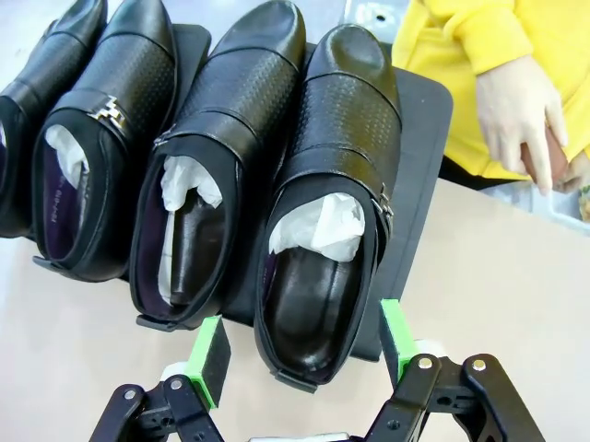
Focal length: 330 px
Q: what is distance of the black stand near (420, 157) to the camera
In millimetres, please. Answer in JSON.
A: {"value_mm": 265}
Q: Could you figure out which of the spot at (275, 313) and the spot at (545, 331) is farther away? Answer in JSON.
A: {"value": "spot at (545, 331)"}
Q: If you measured from the camera, would the spot at (185, 240) or the spot at (53, 360) be closer? Answer in JSON.
A: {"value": "spot at (185, 240)"}
Q: Find the depth of the spot at (524, 378). In millimetres, please. Answer in JSON.
A: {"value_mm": 319}
Q: Find the distance between the spot at (426, 190) and the camera. In millimetres, please. Answer in JSON.
A: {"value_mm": 266}
Q: Tell me the distance between the camera and the spot at (25, 213). In millimetres, please. Answer in JSON.
A: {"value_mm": 243}
Q: Now find how far the black stand near (420, 157) is from the spot at (275, 313). In millimetres, please. Answer in JSON.
A: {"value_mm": 176}
